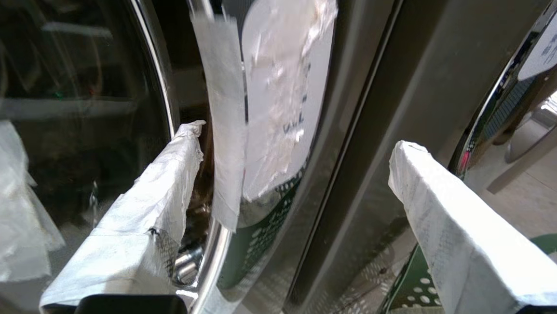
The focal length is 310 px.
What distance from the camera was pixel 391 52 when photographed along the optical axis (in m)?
0.199

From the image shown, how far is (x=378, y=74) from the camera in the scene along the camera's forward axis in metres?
0.210

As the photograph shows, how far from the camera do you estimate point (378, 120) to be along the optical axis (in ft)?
0.755

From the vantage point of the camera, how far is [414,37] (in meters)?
0.188

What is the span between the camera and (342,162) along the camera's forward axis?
0.265 meters

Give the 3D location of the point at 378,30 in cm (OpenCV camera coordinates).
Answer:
(5.9, -7.5, 18.8)

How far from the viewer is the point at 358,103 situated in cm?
22.6

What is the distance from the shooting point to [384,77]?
0.689 ft

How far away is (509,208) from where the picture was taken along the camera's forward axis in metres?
0.987

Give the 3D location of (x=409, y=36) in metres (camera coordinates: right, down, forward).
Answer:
(0.078, -0.072, 0.189)

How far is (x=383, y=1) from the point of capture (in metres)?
0.175
